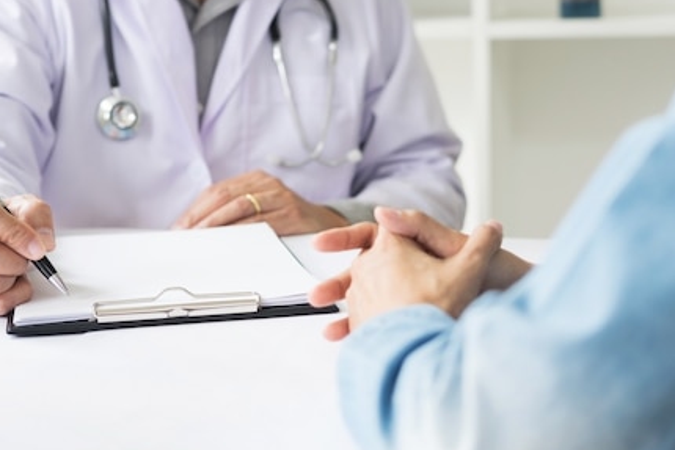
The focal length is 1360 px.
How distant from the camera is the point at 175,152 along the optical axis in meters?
1.77

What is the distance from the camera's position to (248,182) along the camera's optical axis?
1.58 meters

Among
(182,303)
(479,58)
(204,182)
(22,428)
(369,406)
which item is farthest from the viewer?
(479,58)

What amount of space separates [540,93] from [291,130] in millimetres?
1344

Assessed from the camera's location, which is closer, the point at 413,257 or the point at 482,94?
the point at 413,257

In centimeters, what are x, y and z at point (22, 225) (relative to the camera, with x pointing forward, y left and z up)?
(120, 28, 0)

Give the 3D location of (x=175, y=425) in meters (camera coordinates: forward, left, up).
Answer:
(0.89, 0.11, -0.13)

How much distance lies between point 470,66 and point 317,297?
2.15 m

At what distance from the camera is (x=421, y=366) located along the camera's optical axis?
64 centimetres

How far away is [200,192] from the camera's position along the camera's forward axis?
1772mm

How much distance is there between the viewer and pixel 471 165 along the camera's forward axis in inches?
123

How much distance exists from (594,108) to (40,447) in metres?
2.36

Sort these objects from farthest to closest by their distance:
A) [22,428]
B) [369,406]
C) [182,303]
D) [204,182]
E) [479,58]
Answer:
1. [479,58]
2. [204,182]
3. [182,303]
4. [22,428]
5. [369,406]

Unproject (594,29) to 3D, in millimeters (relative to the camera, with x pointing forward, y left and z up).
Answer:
(2615, -496, 379)

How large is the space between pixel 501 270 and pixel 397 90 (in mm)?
912

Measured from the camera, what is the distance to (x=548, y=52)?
10.0ft

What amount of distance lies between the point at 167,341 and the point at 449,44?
6.92ft

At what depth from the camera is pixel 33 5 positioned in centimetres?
174

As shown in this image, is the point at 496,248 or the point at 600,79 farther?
the point at 600,79

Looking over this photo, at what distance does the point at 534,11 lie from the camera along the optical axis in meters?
2.99

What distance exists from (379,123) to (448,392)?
132 centimetres

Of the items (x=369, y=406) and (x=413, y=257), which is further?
(x=413, y=257)

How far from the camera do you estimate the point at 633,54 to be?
3004 millimetres
